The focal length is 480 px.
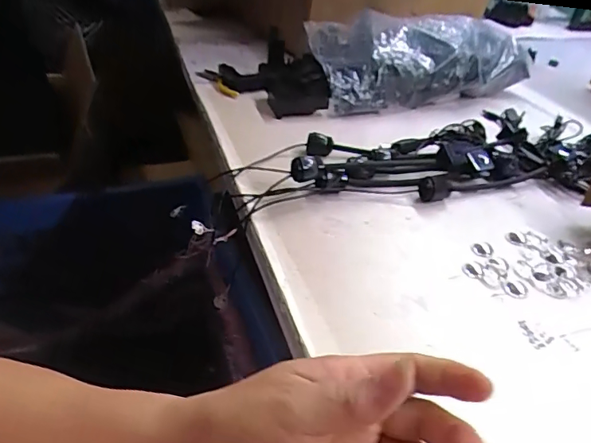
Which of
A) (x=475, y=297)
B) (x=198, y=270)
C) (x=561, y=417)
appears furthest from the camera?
(x=198, y=270)

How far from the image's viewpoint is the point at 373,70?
29.33 inches

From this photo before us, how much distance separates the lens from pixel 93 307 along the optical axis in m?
0.999

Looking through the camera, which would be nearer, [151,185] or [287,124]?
[287,124]

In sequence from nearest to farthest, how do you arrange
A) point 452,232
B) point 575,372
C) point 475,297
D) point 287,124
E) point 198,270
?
point 575,372 → point 475,297 → point 452,232 → point 287,124 → point 198,270

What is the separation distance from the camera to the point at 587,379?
375 mm

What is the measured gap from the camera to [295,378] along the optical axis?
0.702ft

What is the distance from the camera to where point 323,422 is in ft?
0.647

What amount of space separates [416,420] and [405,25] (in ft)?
2.312

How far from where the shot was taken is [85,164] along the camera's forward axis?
1113 millimetres

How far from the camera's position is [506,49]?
811 mm

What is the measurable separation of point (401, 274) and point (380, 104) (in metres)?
0.372

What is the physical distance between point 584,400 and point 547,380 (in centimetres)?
2.7

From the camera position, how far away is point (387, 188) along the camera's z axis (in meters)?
0.568

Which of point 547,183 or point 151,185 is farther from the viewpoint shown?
point 151,185

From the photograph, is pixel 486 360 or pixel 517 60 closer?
pixel 486 360

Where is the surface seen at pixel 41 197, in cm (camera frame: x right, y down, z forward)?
(-52.9, -5.0, 99.3)

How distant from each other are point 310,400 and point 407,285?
255mm

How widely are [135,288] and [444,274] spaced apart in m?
0.713

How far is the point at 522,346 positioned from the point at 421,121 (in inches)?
19.50

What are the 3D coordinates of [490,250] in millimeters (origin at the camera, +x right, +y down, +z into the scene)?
(197, 30, 489)

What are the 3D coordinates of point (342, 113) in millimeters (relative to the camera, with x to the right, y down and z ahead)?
(71, -163, 727)

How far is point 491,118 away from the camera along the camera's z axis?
2.565 ft
